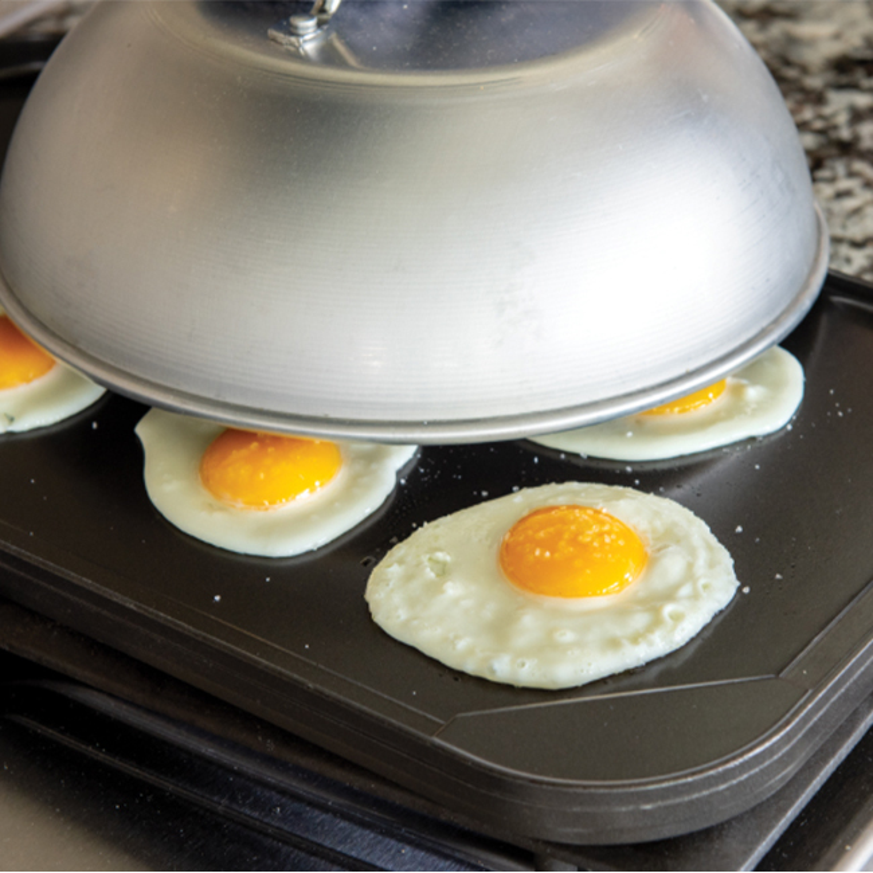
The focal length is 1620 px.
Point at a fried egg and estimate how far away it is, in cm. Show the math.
Position in the image: (554, 584)
Edge pixels: (368, 601), (731, 568)
Size in the image = √((731 - 368)² + (601 - 568)²) = 364 px
Real size ≈ 10.3 cm
Distance = focal length × real size / size in the image = 1620 × 10.3 / 364 = 45.8 cm
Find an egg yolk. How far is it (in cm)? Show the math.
Position in the image: (571, 552)
Edge pixels: (500, 551), (645, 554)
Size in the image = √((645 - 500)² + (554 - 551)²) = 145 px
Real size ≈ 4.1 cm
Distance = focal length × real size / size in the image = 1620 × 4.1 / 145 = 45.8 cm
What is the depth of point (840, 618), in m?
0.455
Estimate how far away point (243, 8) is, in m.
0.476
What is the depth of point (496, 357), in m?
0.438
